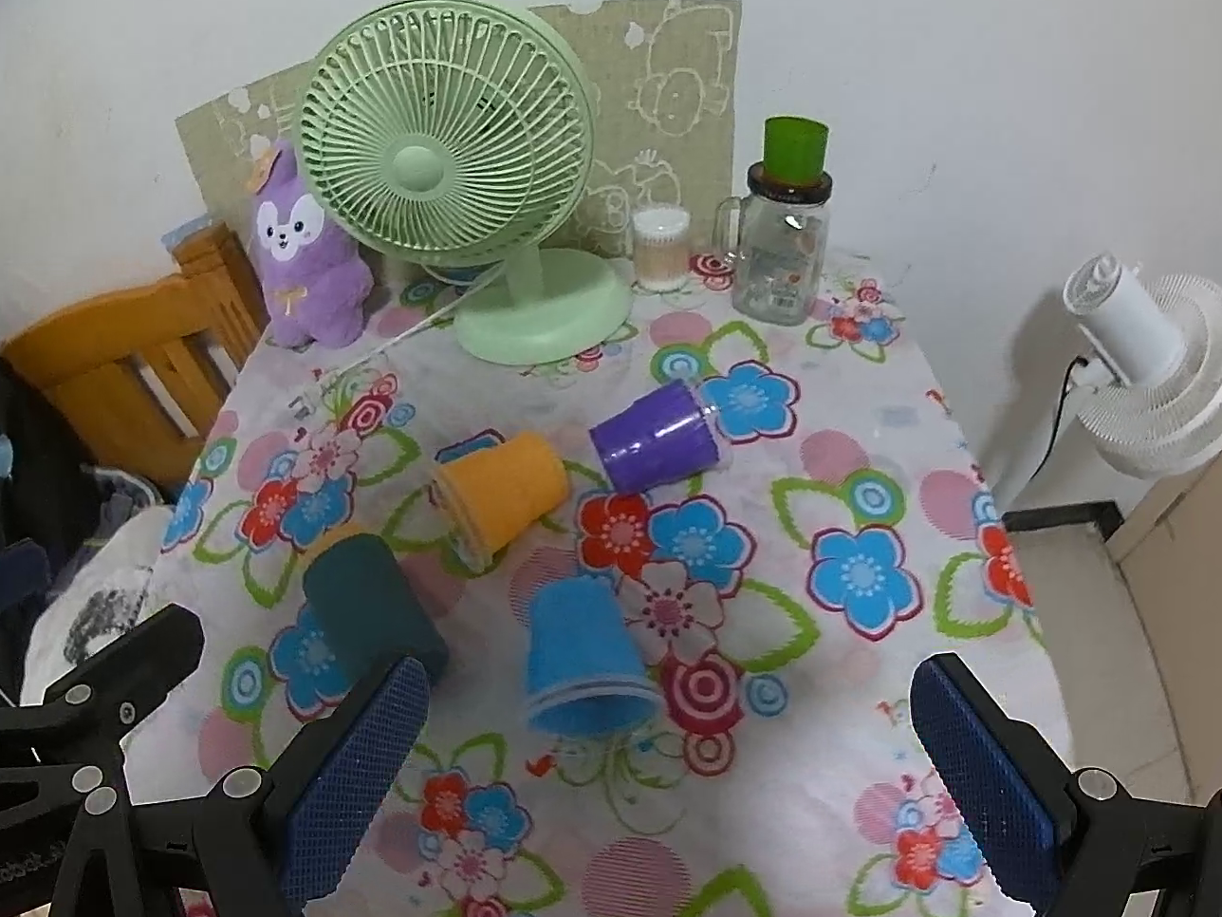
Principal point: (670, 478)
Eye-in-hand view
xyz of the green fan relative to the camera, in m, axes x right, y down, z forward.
[-0.137, -0.226, 0.287]

